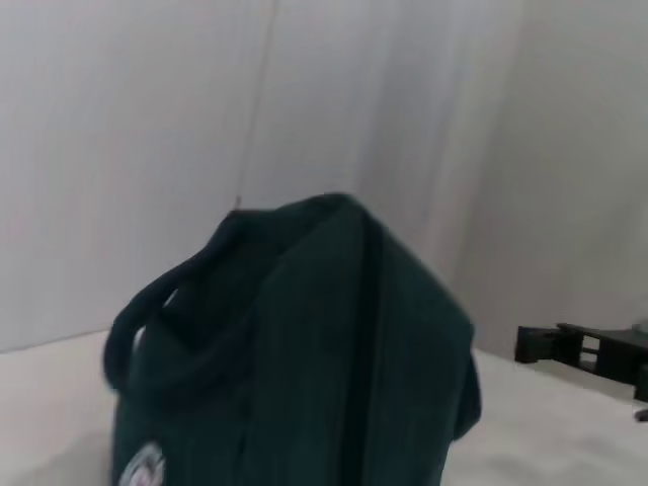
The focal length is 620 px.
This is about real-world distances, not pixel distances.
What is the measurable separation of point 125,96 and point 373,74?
0.49 metres

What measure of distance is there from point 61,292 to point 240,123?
273 millimetres

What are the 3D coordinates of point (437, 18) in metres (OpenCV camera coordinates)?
(0.212, -0.402, 1.097)

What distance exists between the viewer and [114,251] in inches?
23.37

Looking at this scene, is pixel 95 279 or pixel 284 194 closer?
pixel 95 279

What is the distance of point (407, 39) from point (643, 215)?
0.80 meters

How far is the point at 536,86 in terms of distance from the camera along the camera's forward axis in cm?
151.7

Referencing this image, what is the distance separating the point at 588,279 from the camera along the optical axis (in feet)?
4.88

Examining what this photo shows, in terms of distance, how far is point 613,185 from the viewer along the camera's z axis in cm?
146.9

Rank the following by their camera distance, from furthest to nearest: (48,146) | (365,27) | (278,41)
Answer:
(365,27)
(278,41)
(48,146)

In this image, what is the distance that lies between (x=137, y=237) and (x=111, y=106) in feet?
0.44

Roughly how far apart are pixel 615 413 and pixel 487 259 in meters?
0.83

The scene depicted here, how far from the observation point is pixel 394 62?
99.8cm

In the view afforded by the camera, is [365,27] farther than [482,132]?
No

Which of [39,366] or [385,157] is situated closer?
[39,366]

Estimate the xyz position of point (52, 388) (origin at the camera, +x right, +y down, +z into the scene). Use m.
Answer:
(-0.208, 0.112, 0.489)

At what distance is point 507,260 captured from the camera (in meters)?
1.55

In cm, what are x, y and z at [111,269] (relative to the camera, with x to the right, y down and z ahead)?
(-19.8, 2.3, 59.6)

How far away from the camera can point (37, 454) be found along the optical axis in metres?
0.40

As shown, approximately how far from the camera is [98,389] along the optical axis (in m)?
0.51

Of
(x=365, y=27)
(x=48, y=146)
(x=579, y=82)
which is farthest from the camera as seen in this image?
(x=579, y=82)

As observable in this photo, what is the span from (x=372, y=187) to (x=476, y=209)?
59.8 centimetres

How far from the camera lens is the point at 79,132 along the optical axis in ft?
1.71
